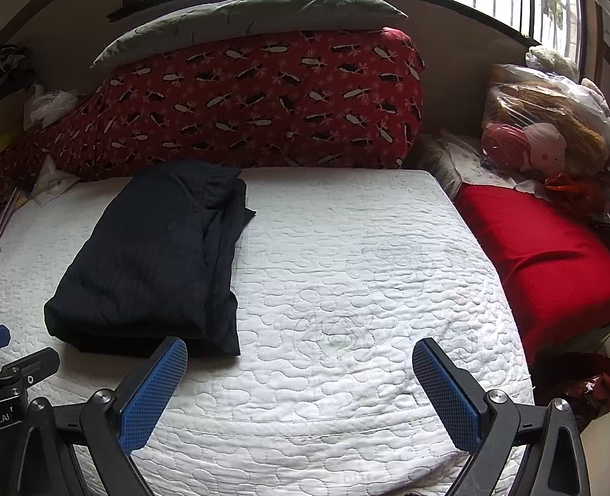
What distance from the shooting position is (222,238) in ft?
0.968

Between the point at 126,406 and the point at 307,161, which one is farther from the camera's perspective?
the point at 307,161

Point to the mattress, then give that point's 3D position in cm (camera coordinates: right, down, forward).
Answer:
[358, 288], at (6.1, 4.7, 30.5)

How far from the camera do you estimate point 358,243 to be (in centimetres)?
36.3

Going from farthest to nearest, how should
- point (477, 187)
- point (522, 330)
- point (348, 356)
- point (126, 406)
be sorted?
point (477, 187), point (522, 330), point (348, 356), point (126, 406)

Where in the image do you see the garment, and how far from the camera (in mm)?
(151, 262), 230 mm

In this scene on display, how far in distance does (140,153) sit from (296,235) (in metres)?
0.496

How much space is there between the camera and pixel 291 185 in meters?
0.473

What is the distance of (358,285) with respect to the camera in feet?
1.017

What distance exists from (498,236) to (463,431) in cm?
51.3

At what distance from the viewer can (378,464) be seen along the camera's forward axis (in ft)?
0.562

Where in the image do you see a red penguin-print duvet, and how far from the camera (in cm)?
(248,104), 51.3 cm

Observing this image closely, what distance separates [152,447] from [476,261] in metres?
0.470

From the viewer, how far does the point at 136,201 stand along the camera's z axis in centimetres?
32.5

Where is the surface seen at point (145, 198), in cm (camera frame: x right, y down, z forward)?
(-22.1, -7.1, 32.5)

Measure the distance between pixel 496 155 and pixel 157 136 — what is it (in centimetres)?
87.4

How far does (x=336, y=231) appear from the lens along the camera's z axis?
1.248 ft

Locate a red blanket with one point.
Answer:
(542,258)

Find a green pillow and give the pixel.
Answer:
(248, 15)

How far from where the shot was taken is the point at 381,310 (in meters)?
0.285

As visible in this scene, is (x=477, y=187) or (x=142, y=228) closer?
(x=142, y=228)

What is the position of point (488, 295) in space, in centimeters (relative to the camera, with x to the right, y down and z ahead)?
(25.1, 6.2, 30.4)
